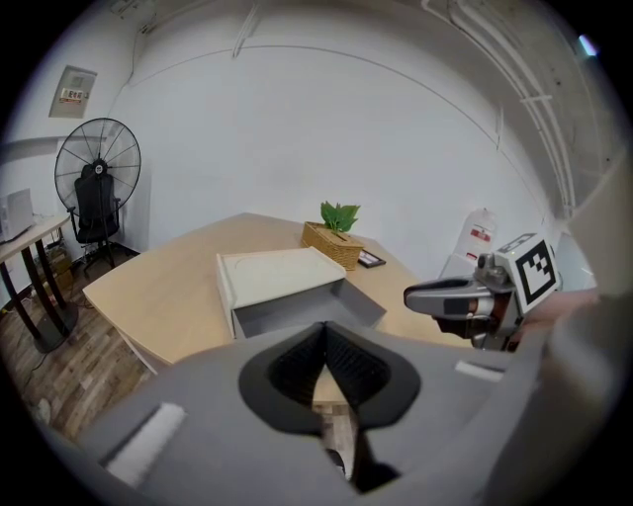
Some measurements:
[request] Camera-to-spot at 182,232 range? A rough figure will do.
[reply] Approximately 1.05 m
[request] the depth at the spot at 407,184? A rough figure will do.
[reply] Approximately 0.97 m
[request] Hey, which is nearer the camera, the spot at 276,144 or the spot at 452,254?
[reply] The spot at 276,144
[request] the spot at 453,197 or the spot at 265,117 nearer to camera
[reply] The spot at 265,117
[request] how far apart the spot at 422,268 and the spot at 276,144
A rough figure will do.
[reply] Approximately 1.58 m
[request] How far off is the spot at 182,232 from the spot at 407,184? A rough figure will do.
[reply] Approximately 1.92 m
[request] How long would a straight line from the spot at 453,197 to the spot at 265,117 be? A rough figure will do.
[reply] Approximately 1.60 m
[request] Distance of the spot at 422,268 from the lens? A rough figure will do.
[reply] Approximately 1.23 m
